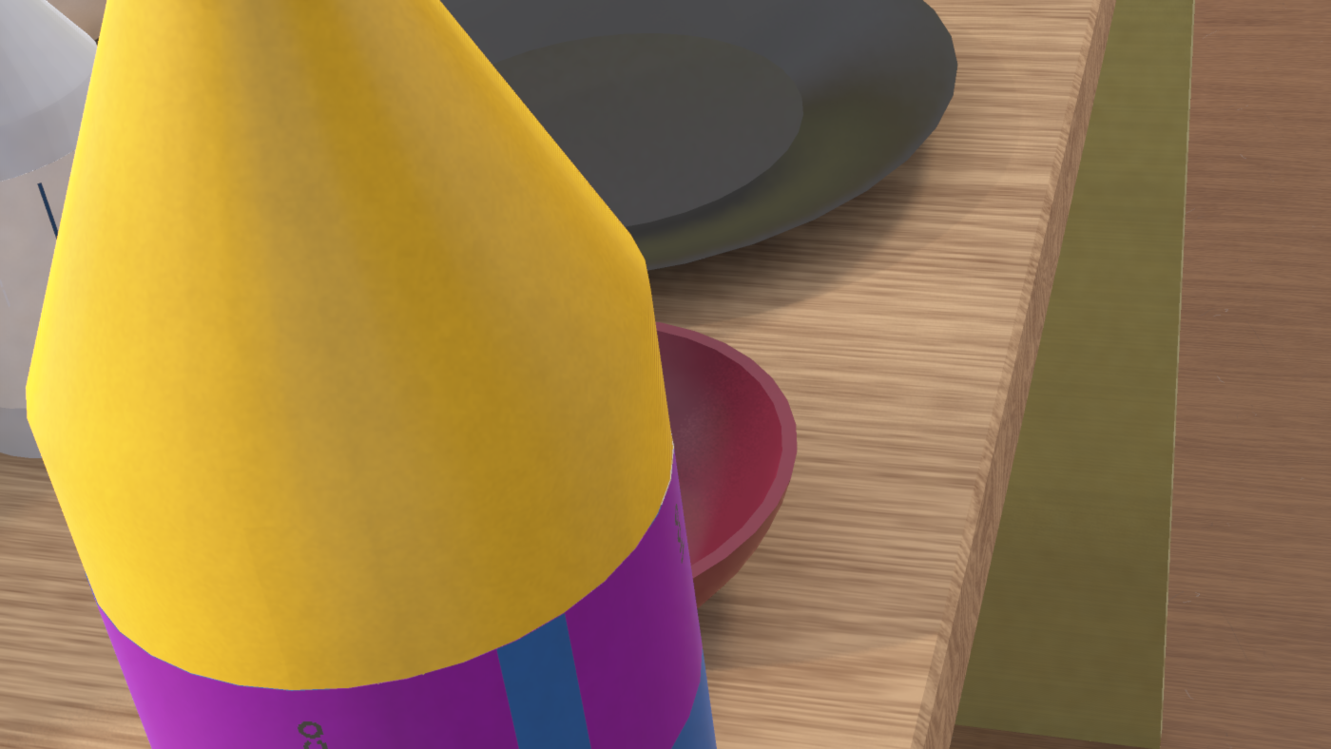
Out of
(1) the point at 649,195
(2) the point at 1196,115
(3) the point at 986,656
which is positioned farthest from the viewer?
(2) the point at 1196,115

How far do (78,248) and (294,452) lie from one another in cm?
3.2

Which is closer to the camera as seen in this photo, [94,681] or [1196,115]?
[94,681]

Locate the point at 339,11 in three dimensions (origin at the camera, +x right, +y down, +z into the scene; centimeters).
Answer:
(-3.1, -3.4, 18.7)

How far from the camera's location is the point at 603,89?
587mm

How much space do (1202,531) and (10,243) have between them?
46.17 inches

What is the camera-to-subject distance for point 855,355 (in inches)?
18.51

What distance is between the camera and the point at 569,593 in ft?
0.69

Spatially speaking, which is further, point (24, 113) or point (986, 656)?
point (986, 656)

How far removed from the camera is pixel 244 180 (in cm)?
18.6

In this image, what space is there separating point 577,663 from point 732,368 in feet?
0.69

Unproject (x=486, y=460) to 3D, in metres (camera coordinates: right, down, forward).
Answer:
(-0.018, 0.008, 0.195)

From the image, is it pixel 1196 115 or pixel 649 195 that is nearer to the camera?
pixel 649 195

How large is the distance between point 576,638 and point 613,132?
0.36m

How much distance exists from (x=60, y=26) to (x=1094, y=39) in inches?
12.23

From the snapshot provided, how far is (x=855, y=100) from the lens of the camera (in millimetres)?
551

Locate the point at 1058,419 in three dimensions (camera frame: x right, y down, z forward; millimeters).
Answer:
(232, 27, 1166)

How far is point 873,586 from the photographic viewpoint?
0.40 m

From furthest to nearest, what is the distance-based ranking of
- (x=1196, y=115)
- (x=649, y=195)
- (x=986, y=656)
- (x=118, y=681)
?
(x=1196, y=115)
(x=986, y=656)
(x=649, y=195)
(x=118, y=681)

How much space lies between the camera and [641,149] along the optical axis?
0.56 m

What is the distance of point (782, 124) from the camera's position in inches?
21.93

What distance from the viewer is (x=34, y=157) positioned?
433 millimetres

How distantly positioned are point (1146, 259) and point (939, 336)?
2.120 ft
